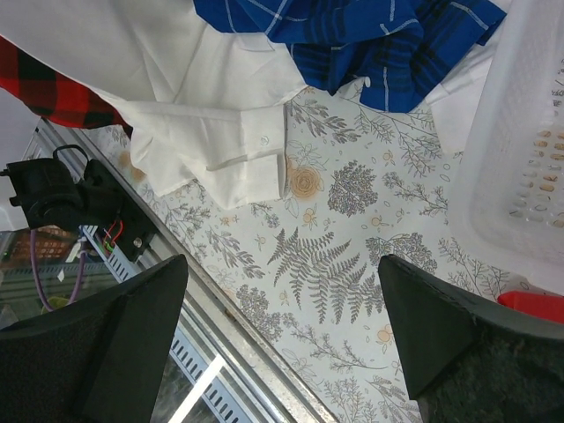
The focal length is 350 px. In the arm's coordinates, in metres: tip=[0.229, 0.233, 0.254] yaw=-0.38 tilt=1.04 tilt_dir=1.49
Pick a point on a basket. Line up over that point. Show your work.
Basket: at (506, 207)
Going straight down, the gripper lands at: (390, 253)
Gap right in the image ≈ 0.110 m
Gap up in the image ≈ 0.044 m
Image right, in the arm's axes = (cos(yaw), sin(yaw)) = (cos(-0.38), sin(-0.38)) = (0.929, -0.371)
Image up, in the arm's axes = (-sin(yaw), cos(yaw)) = (0.371, 0.929)
Move = gap right × image right + gap up × image up = 0.110 × (0.929, -0.371) + 0.044 × (0.371, 0.929) = (0.119, 0.000) m
New position = tip + move = (0.229, 0.233) + (0.119, 0.000) = (0.348, 0.233) m
Distance to move = √(0.119² + 0.000²) = 0.119 m
Lined up to begin with (within 0.02 m)? 0.119 ≥ 0.02, so no
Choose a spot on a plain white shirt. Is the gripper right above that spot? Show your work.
Plain white shirt: at (200, 92)
Going straight down, the gripper lands at: (390, 253)
Gap right in the image ≈ -0.217 m
Gap up in the image ≈ 0.202 m
Image right, in the arm's axes = (cos(yaw), sin(yaw)) = (cos(-0.38), sin(-0.38)) = (0.929, -0.371)
Image up, in the arm's axes = (-sin(yaw), cos(yaw)) = (0.371, 0.929)
Move = gap right × image right + gap up × image up = -0.217 × (0.929, -0.371) + 0.202 × (0.371, 0.929) = (-0.127, 0.268) m
New position = tip + move = (0.229, 0.233) + (-0.127, 0.268) = (0.102, 0.501) m
Distance to move = √((-0.127)² + 0.268²) = 0.297 m
Lined up (within 0.02 m)? 0.297 ≥ 0.02, so no
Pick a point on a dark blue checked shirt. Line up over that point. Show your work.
Dark blue checked shirt: at (404, 44)
Going straight down, the gripper lands at: (390, 253)
Gap right in the image ≈ 0.030 m
Gap up in the image ≈ 0.195 m
Image right, in the arm's axes = (cos(yaw), sin(yaw)) = (cos(-0.38), sin(-0.38)) = (0.929, -0.371)
Image up, in the arm's axes = (-sin(yaw), cos(yaw)) = (0.371, 0.929)
Move = gap right × image right + gap up × image up = 0.030 × (0.929, -0.371) + 0.195 × (0.371, 0.929) = (0.100, 0.170) m
New position = tip + move = (0.229, 0.233) + (0.100, 0.170) = (0.329, 0.403) m
Distance to move = √(0.100² + 0.170²) = 0.197 m
Lined up to begin with (within 0.02 m)? 0.197 ≥ 0.02, so no
